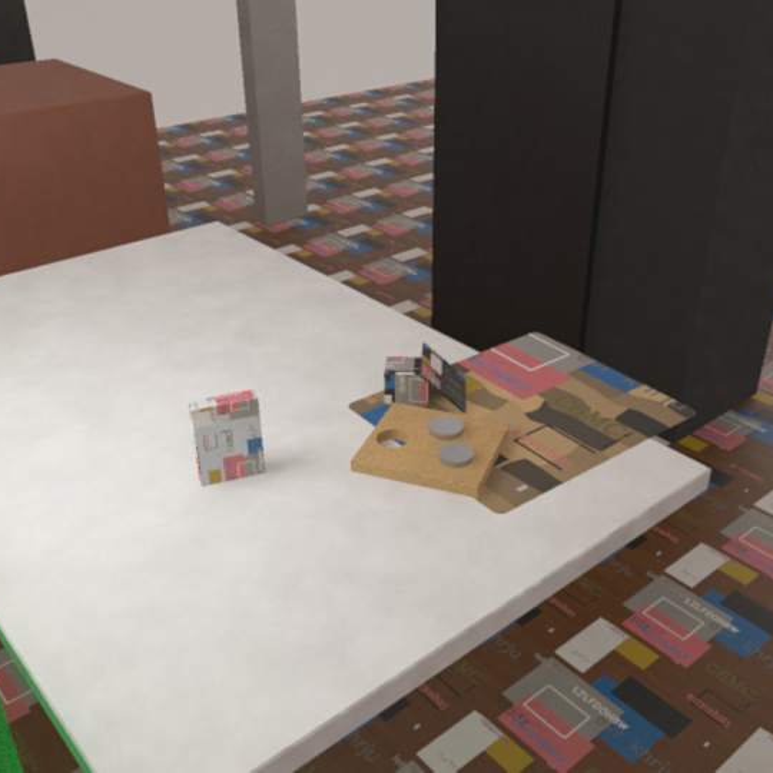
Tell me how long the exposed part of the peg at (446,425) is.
0.8 cm.
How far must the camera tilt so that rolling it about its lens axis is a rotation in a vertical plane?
30°.
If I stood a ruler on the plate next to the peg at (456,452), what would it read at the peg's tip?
0.8 cm.
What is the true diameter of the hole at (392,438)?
3.7 cm.
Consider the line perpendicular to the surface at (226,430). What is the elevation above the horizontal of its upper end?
0°.
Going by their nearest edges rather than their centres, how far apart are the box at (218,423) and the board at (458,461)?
9.1 cm.
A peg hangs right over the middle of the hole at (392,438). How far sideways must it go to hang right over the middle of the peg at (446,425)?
6.1 cm.
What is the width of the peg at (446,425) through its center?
3.8 cm.
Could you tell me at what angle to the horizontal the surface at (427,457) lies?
0°.
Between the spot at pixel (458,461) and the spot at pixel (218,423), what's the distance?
25.1 cm.
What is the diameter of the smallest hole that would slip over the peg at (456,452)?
3.7 cm.
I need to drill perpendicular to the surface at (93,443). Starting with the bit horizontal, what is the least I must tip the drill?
90°.
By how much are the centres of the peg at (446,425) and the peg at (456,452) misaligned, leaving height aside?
5.3 cm.
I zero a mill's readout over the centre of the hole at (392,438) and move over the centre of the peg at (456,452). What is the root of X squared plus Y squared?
7.8 cm.
